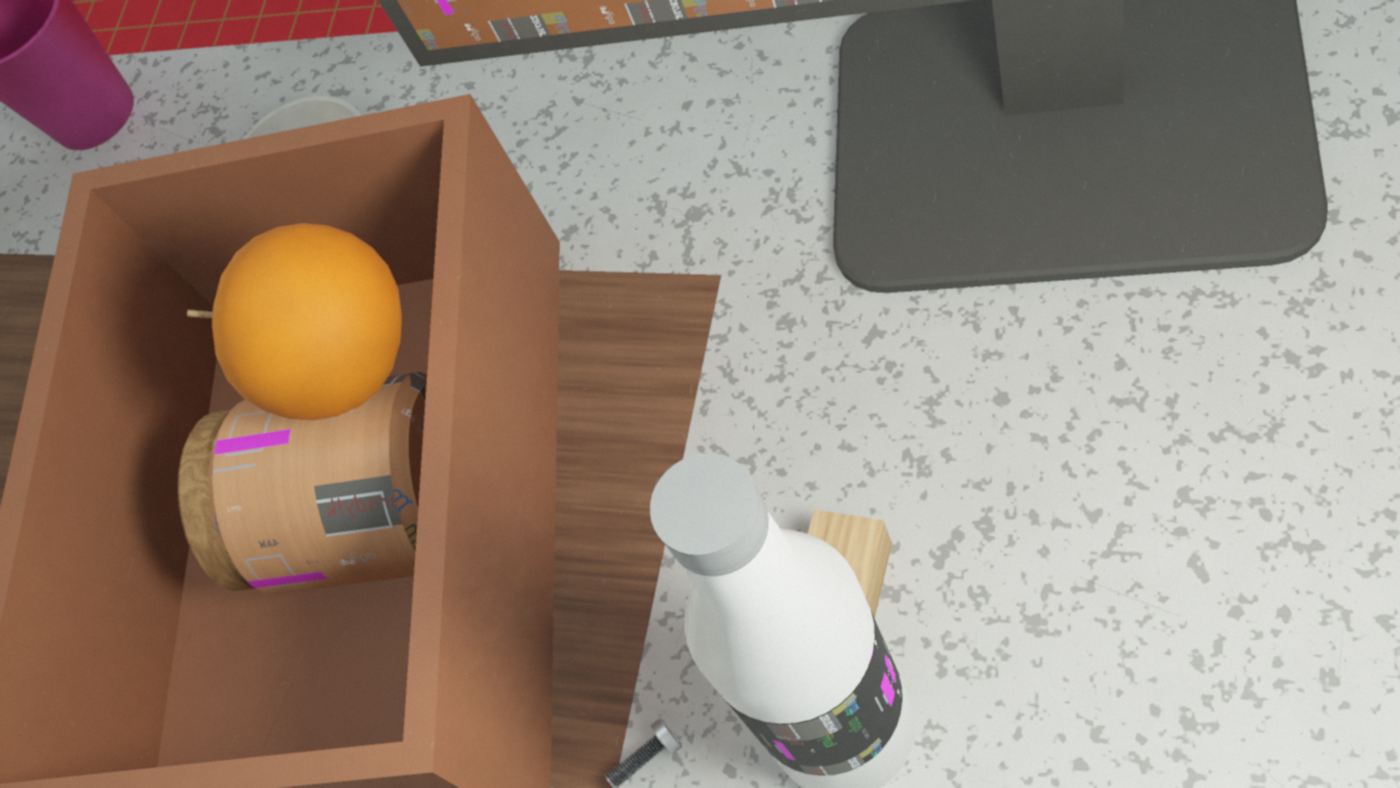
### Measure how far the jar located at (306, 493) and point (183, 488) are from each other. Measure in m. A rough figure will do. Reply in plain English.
Close to 0.06 m.

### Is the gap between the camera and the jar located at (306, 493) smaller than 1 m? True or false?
True

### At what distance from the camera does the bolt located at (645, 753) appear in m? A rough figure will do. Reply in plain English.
0.60 m, roughly.

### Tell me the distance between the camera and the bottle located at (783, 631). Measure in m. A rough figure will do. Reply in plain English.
0.44 m, roughly.

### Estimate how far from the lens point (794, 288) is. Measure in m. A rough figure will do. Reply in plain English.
Depth: 0.70 m.

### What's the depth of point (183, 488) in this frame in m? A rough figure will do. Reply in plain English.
Looks like 0.63 m.

